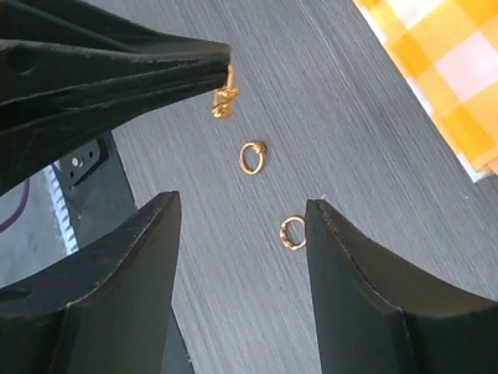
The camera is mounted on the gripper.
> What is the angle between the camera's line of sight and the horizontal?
about 50°
